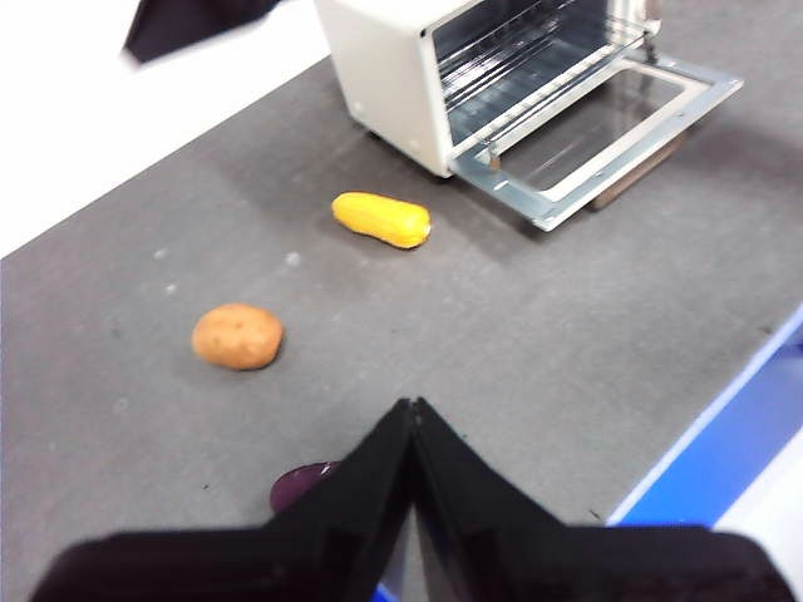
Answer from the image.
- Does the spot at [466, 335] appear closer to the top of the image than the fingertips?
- Yes.
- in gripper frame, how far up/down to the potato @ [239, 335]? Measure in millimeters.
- You'd move 146 mm down.
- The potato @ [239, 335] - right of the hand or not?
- no
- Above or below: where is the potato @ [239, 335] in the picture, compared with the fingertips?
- In the picture, the potato @ [239, 335] is above the fingertips.
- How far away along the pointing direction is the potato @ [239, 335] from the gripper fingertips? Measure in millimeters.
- 386 mm along the approach axis.
